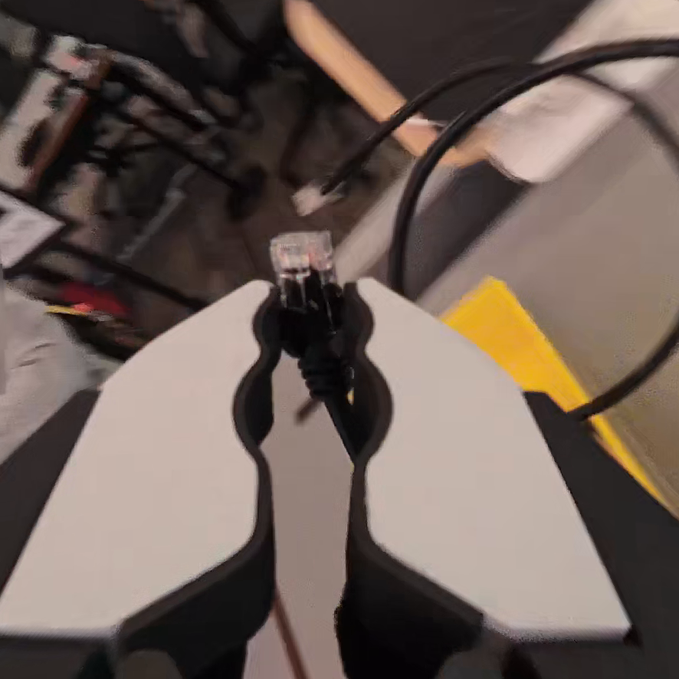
1. How far does the camera sit from pixel 18,75? Round it. Don't use digits.
Two hundred sixty-six centimetres.
2. Kindly provide the distance between pixel 78,145 and pixel 18,75. Round it. Don't use digits.
Thirty-seven centimetres.
3. How far away from the viewer does pixel 211,109 sit? Round it. Don't use digits.
One hundred seventy-three centimetres.
4. How far away from the viewer does pixel 656,4 sit? Round it. Don't use digits.
Sixty-six centimetres.
5. Figure out the depth difference between pixel 10,44 and the closer pixel 631,379
Round it. Don't use digits.
One hundred thirty-one centimetres.
6. closer to camera: pixel 40,560 or pixel 78,145?
Pixel 40,560.
